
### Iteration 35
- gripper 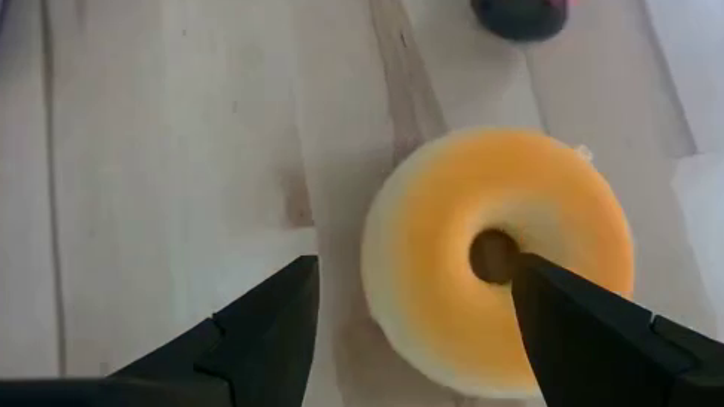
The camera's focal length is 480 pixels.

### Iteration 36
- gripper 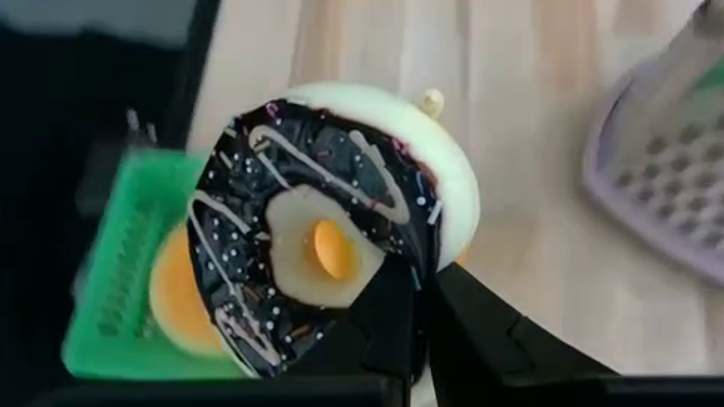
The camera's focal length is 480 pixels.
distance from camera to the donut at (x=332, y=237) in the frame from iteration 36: 4.2 inches
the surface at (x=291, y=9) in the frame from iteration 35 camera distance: 7.3 inches
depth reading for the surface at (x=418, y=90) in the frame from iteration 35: 7.1 inches
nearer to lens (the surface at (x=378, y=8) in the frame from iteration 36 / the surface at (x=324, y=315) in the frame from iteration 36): the surface at (x=324, y=315) in the frame from iteration 36
